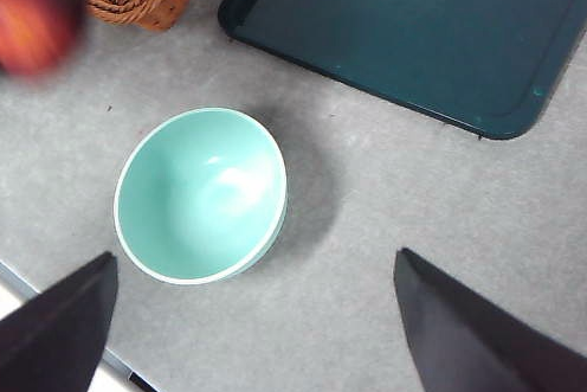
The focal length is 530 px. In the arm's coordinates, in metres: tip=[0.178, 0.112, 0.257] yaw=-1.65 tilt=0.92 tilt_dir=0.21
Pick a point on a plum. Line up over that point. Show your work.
Plum: at (11, 6)
Where the gripper would land: (388, 370)
Error right in the picture ≈ -0.088 m
Error up in the picture ≈ 0.095 m
Picture right, in the arm's axes = (cos(yaw), sin(yaw)) = (cos(-1.65), sin(-1.65)) = (-0.079, -0.997)
Picture up, in the arm's axes = (-sin(yaw), cos(yaw)) = (0.997, -0.079)
Move = error right * picture right + error up * picture up = -0.088 * (-0.079, -0.997) + 0.095 * (0.997, -0.079) = (0.102, 0.080) m
New position = tip + move = (0.178, 0.112) + (0.102, 0.080) = (0.280, 0.192) m
Distance to move = sqrt(0.102^2 + 0.080^2) = 0.130 m
Already lined up (within 0.02 m)? 0.130 >= 0.02, so no
